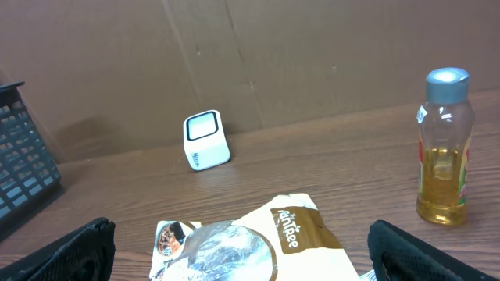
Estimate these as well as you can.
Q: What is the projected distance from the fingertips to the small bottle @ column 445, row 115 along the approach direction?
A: ~0.151 m.
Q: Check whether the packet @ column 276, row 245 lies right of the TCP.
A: Yes.
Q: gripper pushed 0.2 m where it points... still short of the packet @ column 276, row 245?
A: No.
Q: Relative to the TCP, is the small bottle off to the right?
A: Yes.
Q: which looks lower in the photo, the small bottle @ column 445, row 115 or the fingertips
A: The fingertips.
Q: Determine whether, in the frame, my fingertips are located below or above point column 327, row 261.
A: Above.
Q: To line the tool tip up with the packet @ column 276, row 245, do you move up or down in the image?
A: Down.
